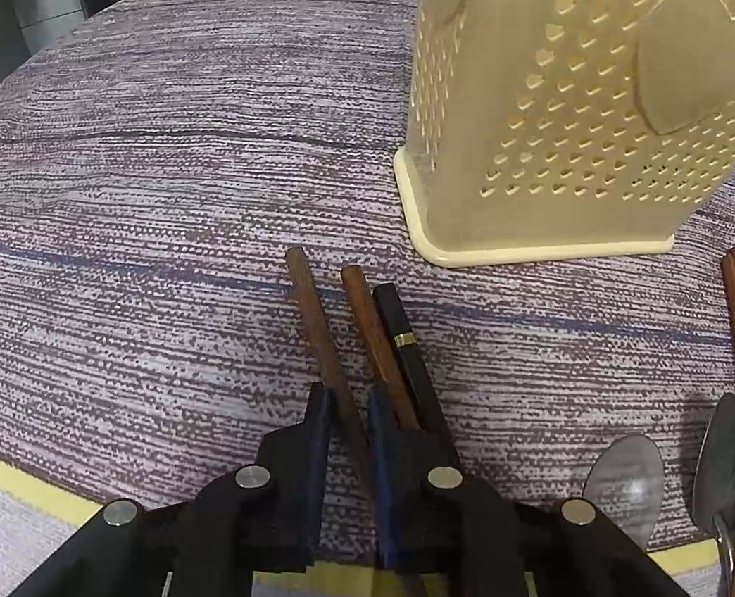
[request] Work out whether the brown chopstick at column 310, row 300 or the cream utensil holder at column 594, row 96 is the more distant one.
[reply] The brown chopstick.
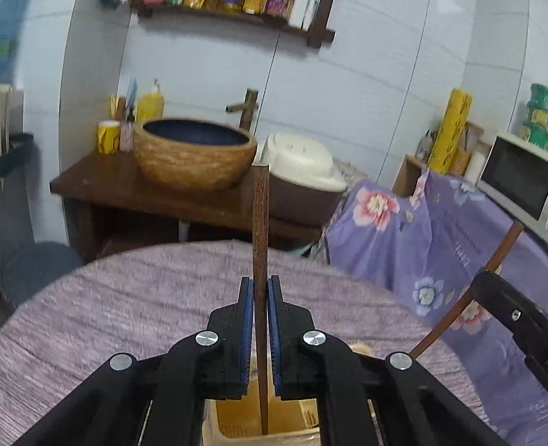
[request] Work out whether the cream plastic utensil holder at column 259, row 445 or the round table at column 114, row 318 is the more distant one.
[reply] The round table.
